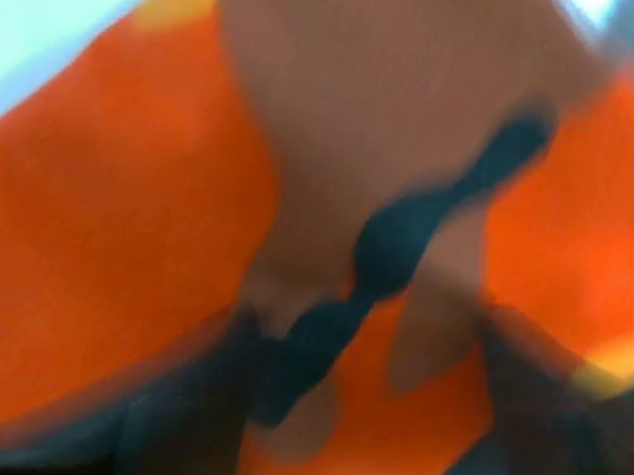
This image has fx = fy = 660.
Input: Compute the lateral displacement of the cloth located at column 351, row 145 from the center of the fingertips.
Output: left by 0.3cm
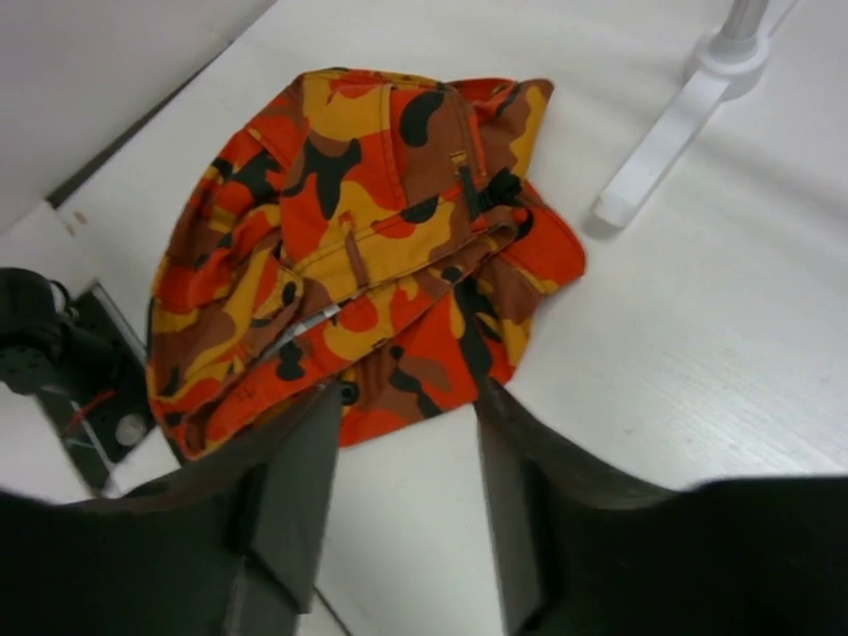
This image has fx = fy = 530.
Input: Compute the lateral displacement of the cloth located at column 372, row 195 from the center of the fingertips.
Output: left by 3.5cm
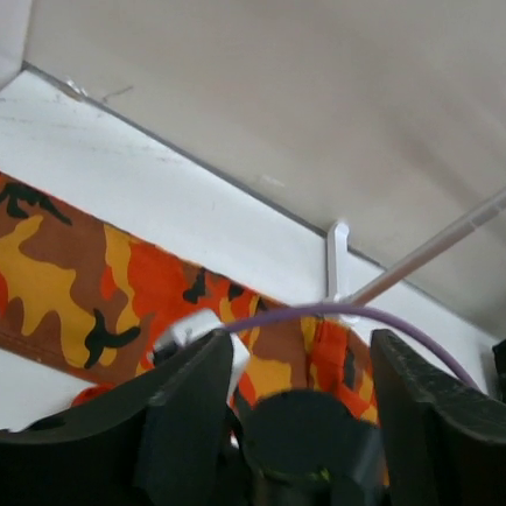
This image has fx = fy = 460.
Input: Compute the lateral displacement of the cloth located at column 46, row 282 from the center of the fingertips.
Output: left by 26.9cm
